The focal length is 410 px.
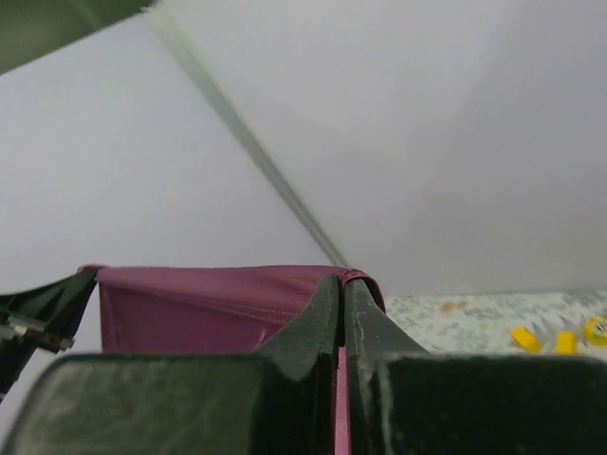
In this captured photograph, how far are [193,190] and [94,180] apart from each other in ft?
0.639

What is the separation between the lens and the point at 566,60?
52.2 centimetres

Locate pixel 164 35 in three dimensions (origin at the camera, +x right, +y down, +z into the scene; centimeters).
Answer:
(-31.0, -43.3, 95.9)

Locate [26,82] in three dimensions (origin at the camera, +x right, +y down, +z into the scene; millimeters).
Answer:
(-524, -275, 833)

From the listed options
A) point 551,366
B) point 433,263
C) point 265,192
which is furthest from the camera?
point 265,192

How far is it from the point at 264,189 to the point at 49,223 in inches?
18.10

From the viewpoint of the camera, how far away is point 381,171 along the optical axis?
2.818 ft

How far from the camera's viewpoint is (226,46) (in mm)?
900

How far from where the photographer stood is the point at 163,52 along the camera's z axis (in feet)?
3.163

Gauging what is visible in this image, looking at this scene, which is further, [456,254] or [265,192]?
[265,192]

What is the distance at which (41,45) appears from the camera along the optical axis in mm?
1326

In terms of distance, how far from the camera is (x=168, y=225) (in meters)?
0.928

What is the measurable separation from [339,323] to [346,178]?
0.855m

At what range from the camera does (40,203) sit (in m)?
0.827

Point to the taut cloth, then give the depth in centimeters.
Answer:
(205,308), 26.5 centimeters

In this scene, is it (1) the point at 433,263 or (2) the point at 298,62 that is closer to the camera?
(2) the point at 298,62

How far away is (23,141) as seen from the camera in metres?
0.822

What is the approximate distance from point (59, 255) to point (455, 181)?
0.775m
